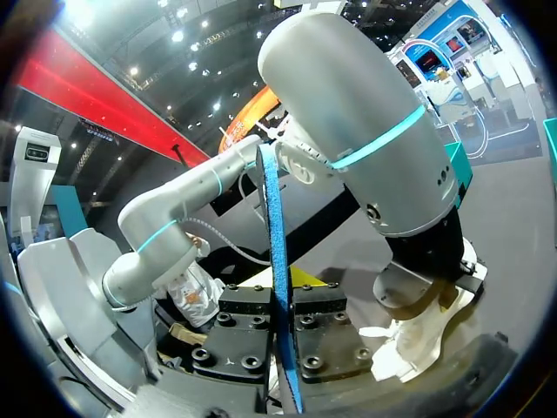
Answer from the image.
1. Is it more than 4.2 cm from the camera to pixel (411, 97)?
yes
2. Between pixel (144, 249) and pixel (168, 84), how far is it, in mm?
~5369 mm
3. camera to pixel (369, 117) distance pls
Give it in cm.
~9.0 cm
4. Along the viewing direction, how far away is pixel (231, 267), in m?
~2.604 m
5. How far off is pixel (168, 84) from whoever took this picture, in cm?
~352.7 cm
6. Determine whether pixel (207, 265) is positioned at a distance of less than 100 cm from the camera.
no
